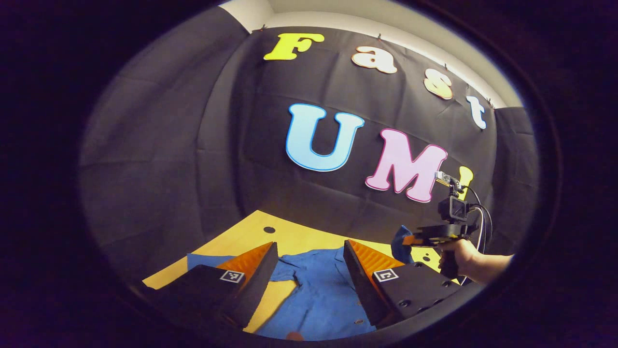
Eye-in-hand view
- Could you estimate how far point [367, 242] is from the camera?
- I'd estimate 73.3 cm.
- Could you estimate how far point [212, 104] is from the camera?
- I'd estimate 58.5 cm.
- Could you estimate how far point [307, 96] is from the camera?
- I'd estimate 62.1 cm.
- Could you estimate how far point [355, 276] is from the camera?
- I'd estimate 9.0 cm.
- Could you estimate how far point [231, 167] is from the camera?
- I'd estimate 77.7 cm.
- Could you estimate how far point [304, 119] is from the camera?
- I'd estimate 64.3 cm.
